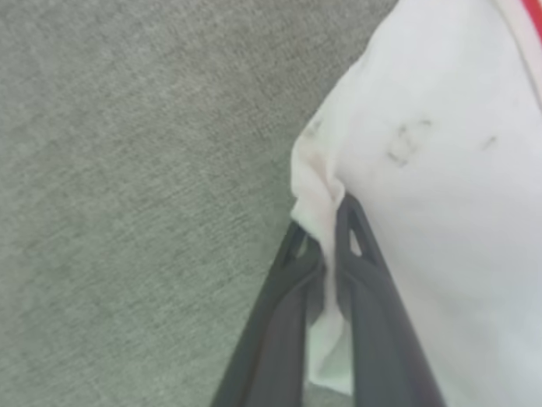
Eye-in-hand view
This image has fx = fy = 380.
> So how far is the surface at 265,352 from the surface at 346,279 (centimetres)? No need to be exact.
2
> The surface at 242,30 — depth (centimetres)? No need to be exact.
10
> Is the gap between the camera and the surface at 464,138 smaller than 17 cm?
yes
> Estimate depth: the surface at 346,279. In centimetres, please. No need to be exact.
8
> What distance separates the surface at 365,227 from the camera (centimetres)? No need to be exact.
9
